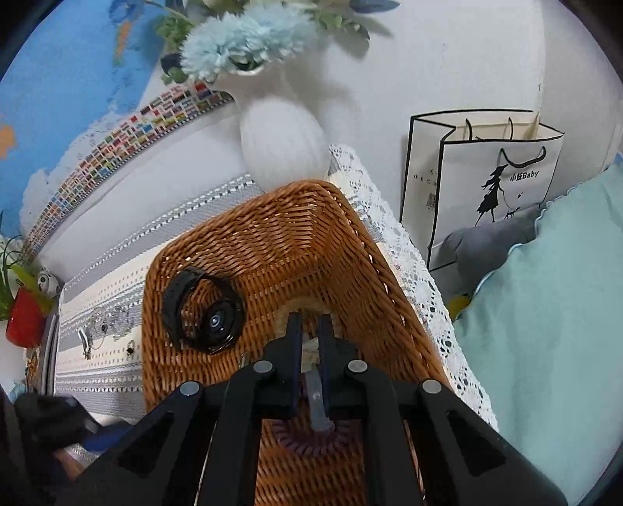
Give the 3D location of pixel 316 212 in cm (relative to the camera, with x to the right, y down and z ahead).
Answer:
(0.5, -3.9, 20.1)

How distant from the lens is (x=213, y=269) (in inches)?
8.79

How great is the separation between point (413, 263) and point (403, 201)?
272 mm

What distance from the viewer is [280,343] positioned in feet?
0.32

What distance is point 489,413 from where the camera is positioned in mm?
112

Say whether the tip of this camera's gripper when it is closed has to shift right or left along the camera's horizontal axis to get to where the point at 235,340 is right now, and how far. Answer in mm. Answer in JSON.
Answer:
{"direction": "left", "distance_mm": 62}

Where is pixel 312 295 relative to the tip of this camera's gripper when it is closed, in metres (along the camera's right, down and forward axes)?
(0.000, -0.006, 0.067)

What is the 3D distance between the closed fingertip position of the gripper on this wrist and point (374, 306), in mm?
38

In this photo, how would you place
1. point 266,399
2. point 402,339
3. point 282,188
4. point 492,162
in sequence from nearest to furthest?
1. point 266,399
2. point 402,339
3. point 282,188
4. point 492,162

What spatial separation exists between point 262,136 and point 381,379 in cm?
21.2

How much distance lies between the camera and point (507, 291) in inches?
5.29

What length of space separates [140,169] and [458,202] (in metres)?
0.49

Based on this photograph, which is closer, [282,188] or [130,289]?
[282,188]

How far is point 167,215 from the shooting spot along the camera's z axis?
330 mm

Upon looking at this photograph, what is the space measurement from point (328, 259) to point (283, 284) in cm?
4.5

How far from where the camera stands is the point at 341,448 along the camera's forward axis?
117mm

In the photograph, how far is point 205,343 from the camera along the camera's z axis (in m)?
0.18

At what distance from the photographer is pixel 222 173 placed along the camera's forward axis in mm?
329

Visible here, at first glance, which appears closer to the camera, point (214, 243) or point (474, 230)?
point (214, 243)

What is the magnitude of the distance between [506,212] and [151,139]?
0.62 metres

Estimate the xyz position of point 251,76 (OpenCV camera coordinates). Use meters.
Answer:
(-0.046, -0.142, 0.142)

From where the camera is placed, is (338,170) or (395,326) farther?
(338,170)

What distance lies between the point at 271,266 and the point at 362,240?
0.339ft

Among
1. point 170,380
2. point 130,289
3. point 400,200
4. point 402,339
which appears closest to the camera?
point 402,339

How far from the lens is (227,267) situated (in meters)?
0.23

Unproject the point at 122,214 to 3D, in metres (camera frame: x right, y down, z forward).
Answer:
(-0.338, -0.079, 0.326)

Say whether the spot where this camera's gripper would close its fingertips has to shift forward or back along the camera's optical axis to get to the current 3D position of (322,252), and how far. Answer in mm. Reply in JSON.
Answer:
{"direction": "forward", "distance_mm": 84}
